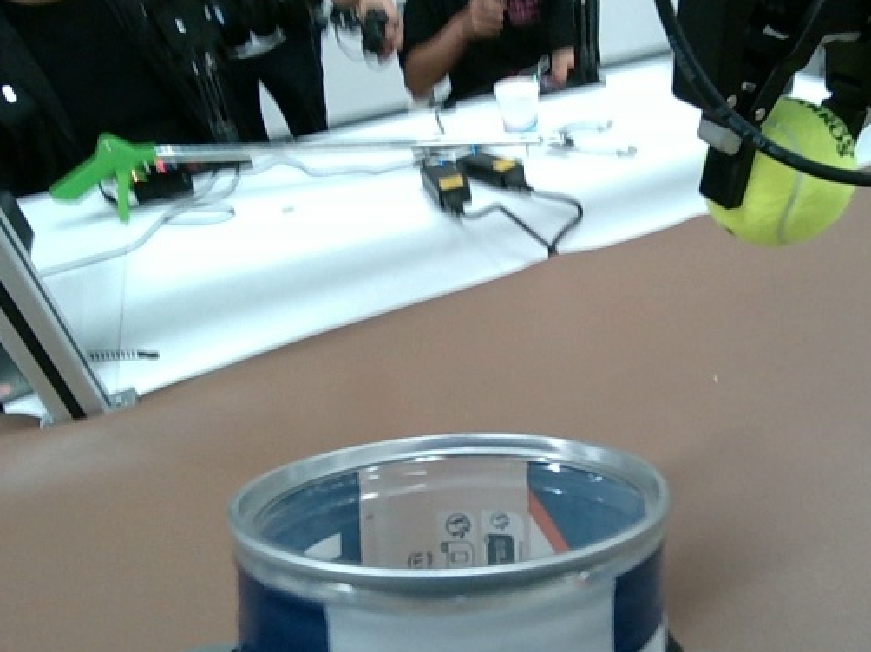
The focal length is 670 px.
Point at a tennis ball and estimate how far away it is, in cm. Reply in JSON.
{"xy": [790, 205], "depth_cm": 30.1}
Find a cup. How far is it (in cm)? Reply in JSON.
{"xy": [516, 92], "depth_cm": 108.5}
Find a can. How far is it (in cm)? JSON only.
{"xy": [453, 623], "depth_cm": 8.3}
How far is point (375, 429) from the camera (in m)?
0.548
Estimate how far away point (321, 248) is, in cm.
84.2
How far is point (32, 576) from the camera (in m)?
0.456
